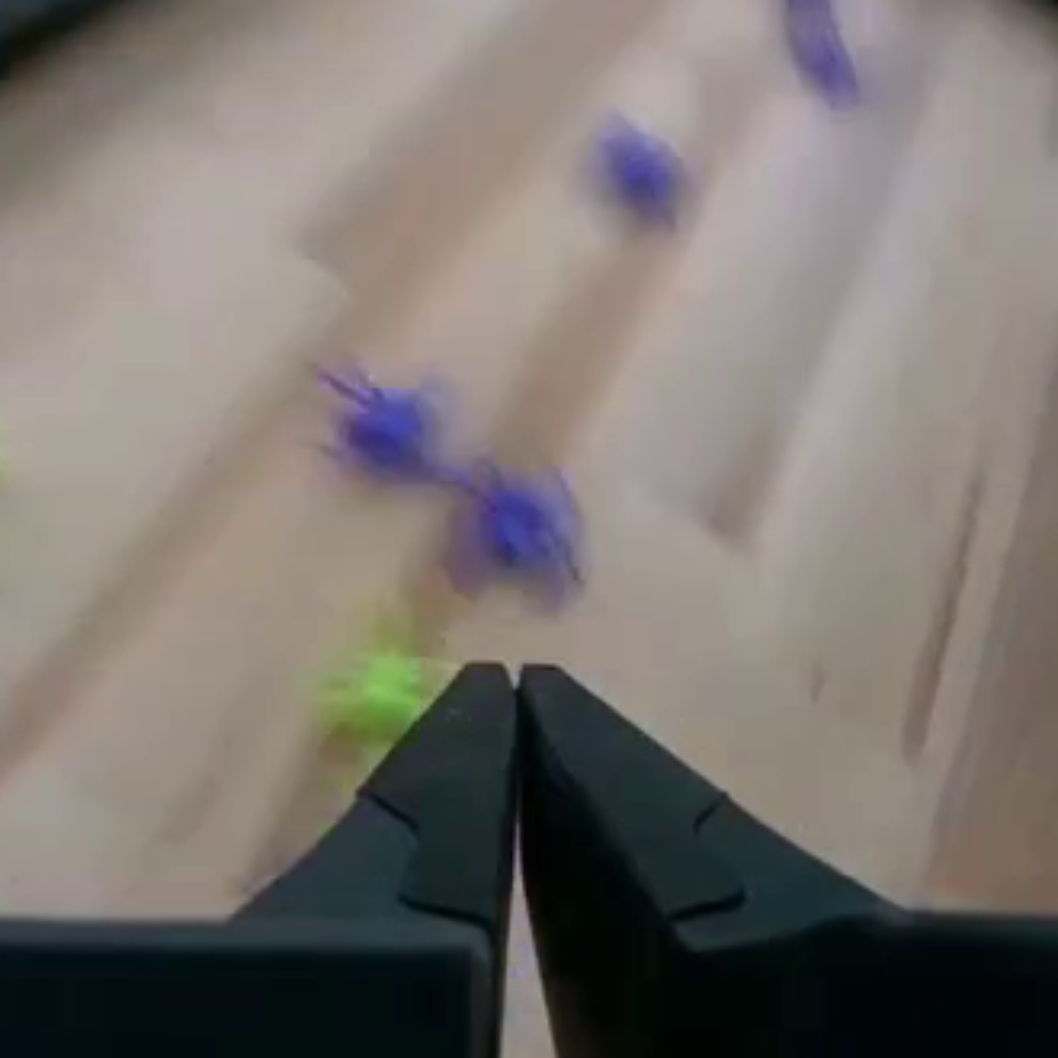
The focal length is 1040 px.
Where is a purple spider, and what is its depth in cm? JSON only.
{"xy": [389, 428], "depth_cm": 20.6}
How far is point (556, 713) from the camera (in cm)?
9.0
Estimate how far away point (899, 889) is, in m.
0.19
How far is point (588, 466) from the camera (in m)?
0.22
